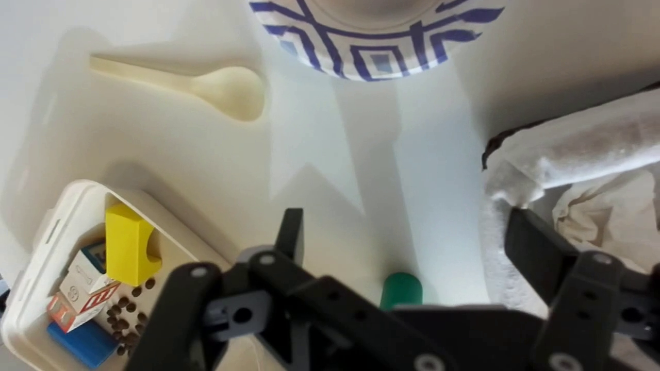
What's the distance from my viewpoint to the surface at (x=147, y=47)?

around 26.7cm

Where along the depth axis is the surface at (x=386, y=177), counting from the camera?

around 25.8cm

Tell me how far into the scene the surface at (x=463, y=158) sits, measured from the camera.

around 24.0cm

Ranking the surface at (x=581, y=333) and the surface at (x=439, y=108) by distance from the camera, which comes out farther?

the surface at (x=439, y=108)

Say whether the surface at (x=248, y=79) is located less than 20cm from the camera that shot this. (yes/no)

no

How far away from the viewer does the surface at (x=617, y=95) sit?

around 20.8cm

